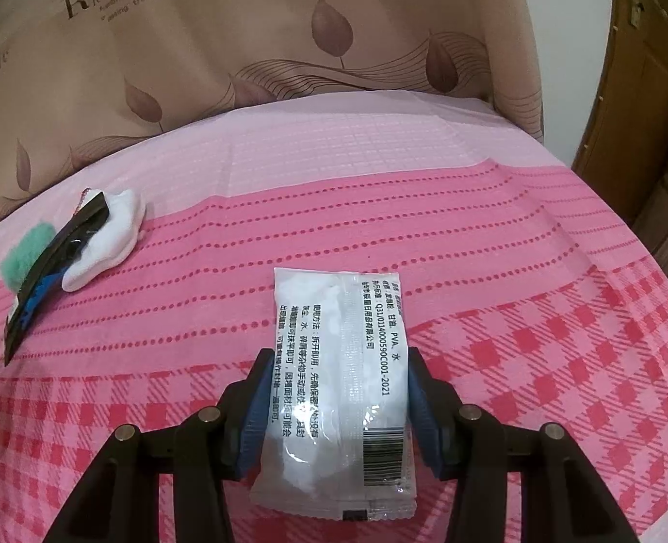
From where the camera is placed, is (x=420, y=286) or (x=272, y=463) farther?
(x=420, y=286)

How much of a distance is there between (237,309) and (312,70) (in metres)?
0.342

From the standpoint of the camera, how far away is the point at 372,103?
32.5 centimetres

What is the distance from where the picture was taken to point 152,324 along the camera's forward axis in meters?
0.143

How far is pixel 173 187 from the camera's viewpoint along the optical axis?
234 mm

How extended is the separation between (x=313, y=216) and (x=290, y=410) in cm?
12.7

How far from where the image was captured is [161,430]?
0.070m

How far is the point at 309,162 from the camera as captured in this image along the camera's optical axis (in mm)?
237

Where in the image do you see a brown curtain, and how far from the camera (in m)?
[267,47], 0.294 m

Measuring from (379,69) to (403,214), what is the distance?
0.946 feet

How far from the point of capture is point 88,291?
6.38 inches

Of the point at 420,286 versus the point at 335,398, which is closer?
the point at 335,398

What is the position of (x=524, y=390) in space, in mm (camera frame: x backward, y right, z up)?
(-108, 87, -54)

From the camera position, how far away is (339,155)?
0.243m

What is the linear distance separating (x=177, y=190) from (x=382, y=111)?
0.235 meters

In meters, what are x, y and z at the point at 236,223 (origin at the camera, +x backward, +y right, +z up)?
(-0.193, -0.066, 0.033)

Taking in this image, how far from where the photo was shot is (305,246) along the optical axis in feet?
0.568

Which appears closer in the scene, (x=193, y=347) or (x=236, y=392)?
(x=236, y=392)

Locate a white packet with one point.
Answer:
[340,338]
